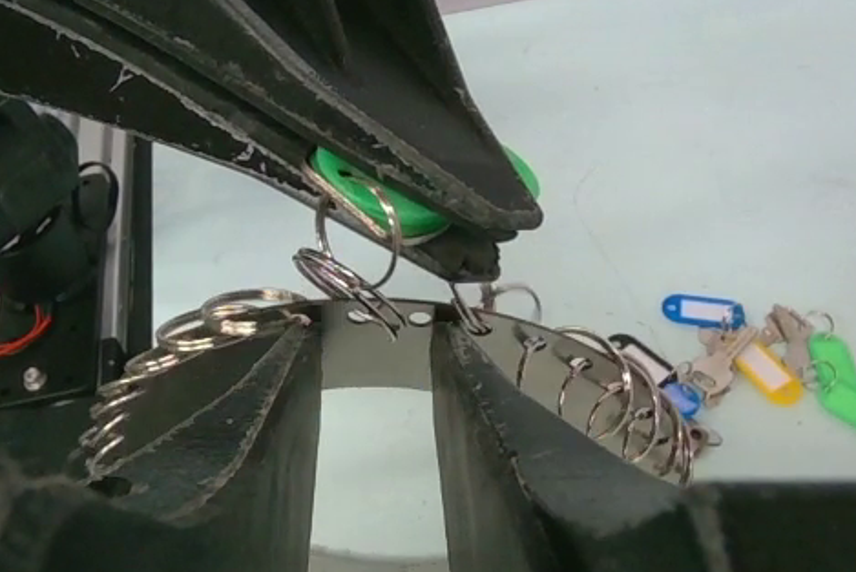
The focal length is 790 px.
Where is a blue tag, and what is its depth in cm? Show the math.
Pixel: (703, 311)
Endpoints: (663, 309), (743, 313)
Size in pixels = √((743 − 663)² + (313 − 309)²) = 80 px
Real size ≈ 4.8 cm
Distance = focal length × real size / size in pixels = 790 × 4.8 / 80 = 47.4 cm
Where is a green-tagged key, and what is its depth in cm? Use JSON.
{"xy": [853, 406], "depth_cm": 43.2}
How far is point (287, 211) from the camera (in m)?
0.579
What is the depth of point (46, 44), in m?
0.127
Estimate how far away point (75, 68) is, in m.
0.129
